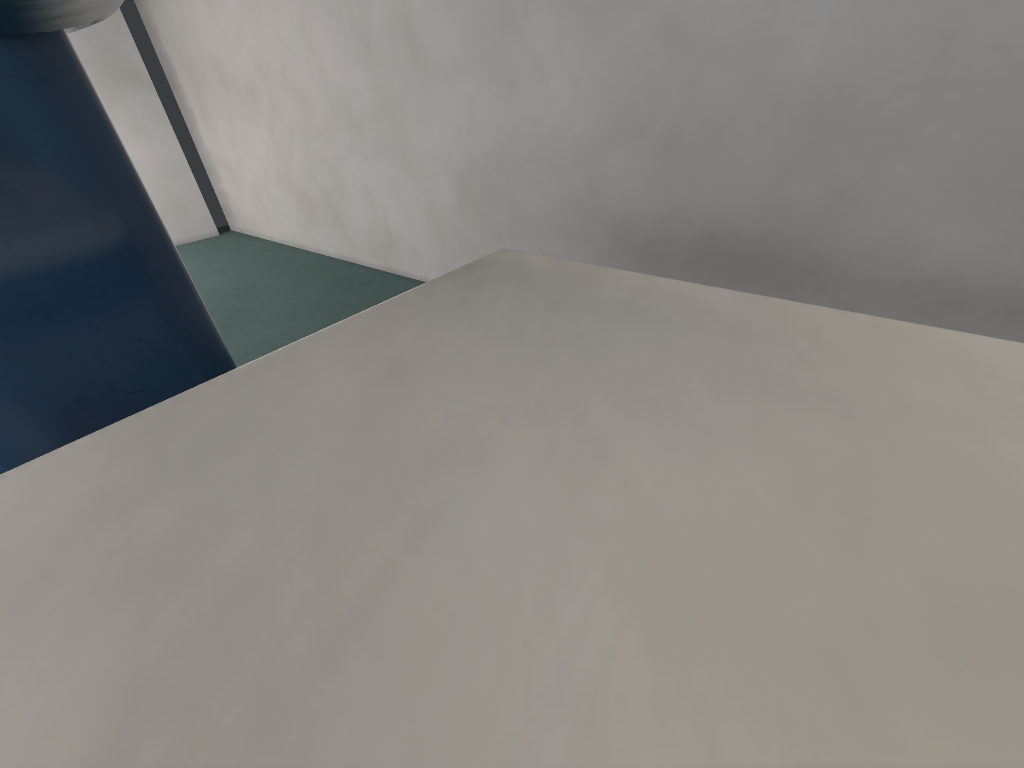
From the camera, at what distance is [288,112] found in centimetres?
274.6

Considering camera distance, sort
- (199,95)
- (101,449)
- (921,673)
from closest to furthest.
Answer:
1. (921,673)
2. (101,449)
3. (199,95)

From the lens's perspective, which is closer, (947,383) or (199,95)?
(947,383)

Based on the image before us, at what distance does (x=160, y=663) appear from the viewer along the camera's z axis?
0.137 meters

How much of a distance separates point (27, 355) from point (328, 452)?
0.479m

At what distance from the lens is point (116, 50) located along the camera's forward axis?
3.155 meters

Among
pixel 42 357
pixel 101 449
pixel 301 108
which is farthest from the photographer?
pixel 301 108

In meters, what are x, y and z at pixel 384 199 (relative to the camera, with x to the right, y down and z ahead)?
(-0.790, -1.143, 2.595)

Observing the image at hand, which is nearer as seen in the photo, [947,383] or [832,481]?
[832,481]

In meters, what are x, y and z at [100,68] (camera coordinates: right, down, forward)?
(-3.064, -2.349, 3.119)

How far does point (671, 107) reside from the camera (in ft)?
4.803

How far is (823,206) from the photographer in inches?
53.03

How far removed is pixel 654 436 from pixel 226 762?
19.5 centimetres

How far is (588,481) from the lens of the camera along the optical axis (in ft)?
0.624

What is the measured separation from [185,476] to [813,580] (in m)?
0.274

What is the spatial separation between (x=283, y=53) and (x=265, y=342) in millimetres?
1798

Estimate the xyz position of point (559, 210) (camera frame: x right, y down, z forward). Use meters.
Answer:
(0.217, -0.793, 1.915)

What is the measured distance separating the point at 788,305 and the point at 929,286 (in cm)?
145.9

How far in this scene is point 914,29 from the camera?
3.508 ft

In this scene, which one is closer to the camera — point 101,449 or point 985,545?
point 985,545

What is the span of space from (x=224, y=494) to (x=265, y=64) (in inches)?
138.47

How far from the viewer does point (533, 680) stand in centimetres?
12.7

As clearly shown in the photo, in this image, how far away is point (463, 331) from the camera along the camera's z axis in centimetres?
31.6
